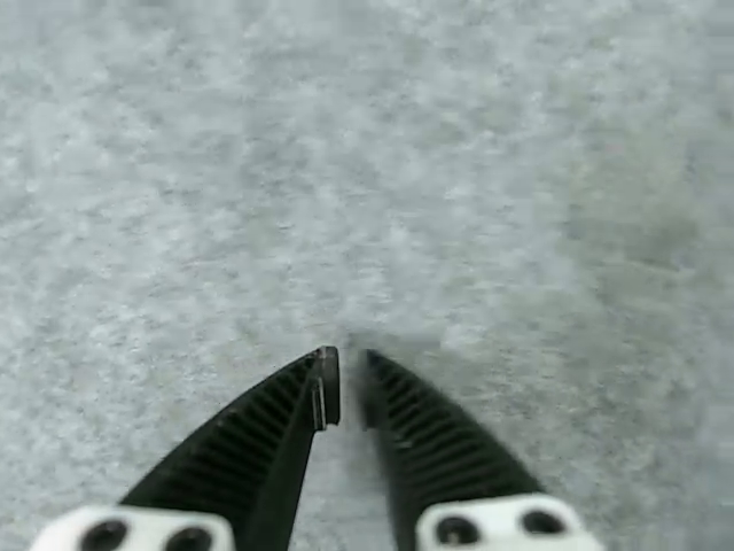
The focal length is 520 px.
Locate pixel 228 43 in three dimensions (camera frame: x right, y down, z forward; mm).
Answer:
(-28, -50, 117)

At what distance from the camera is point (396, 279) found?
0.128 metres

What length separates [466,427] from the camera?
0.321 ft

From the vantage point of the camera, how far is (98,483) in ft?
0.468

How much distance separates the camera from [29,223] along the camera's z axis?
0.126 meters

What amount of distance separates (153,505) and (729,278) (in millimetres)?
136

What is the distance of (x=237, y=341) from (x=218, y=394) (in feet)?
0.051

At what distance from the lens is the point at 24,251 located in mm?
128

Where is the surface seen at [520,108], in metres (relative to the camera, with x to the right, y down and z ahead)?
(0.038, -0.037, 0.119)

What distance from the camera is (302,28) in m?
0.116

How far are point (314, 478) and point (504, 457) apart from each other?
6.6 cm

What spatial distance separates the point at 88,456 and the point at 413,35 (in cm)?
13.4

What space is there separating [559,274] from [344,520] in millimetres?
87

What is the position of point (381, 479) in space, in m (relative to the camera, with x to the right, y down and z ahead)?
(0.007, 0.056, 0.141)

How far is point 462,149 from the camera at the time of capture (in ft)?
0.398

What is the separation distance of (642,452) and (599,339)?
0.116 feet

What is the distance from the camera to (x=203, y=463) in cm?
8.9

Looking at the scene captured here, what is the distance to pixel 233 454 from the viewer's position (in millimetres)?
92
